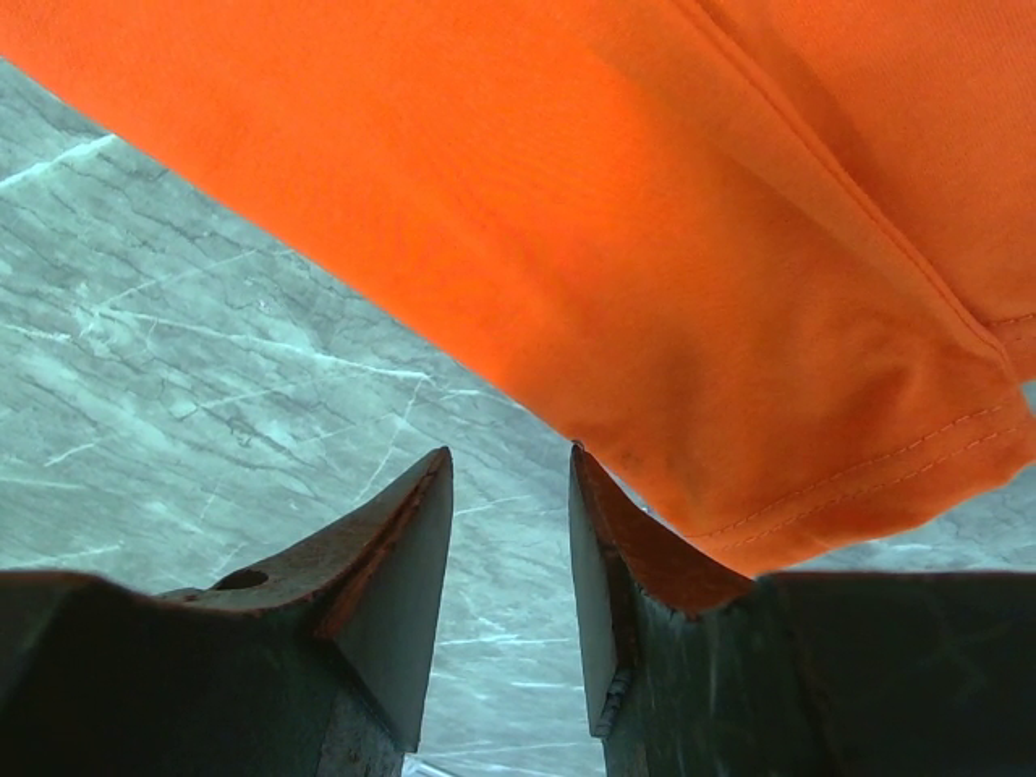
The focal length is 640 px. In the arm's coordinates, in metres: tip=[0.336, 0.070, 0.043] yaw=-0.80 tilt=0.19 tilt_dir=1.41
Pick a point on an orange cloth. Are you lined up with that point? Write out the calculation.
Orange cloth: at (724, 233)
Spot straight below the gripper: (523, 387)
Gap right in the image ≈ 0.043 m
Gap up in the image ≈ 0.049 m
Image right, in the arm's axes = (cos(yaw), sin(yaw)) = (cos(-0.80), sin(-0.80)) = (0.697, -0.717)
Image up, in the arm's axes = (-sin(yaw), cos(yaw)) = (0.717, 0.697)
Move = gap right × image right + gap up × image up = 0.043 × (0.697, -0.717) + 0.049 × (0.717, 0.697) = (0.065, 0.003) m
New position = tip + move = (0.336, 0.070) + (0.065, 0.003) = (0.401, 0.073) m
Length of the move = √(0.065² + 0.003²) = 0.065 m
Lined up (within 0.02 m)? 0.065 ≥ 0.02, so no
